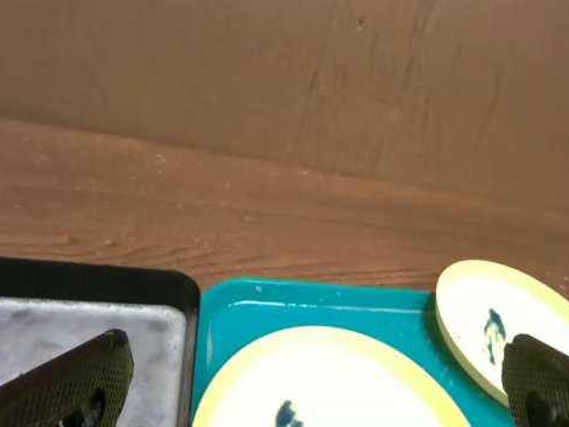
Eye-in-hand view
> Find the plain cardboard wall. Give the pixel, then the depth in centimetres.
(294, 71), 56.3 cm
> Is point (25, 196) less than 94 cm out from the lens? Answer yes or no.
Yes
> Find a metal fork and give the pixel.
No metal fork in this image
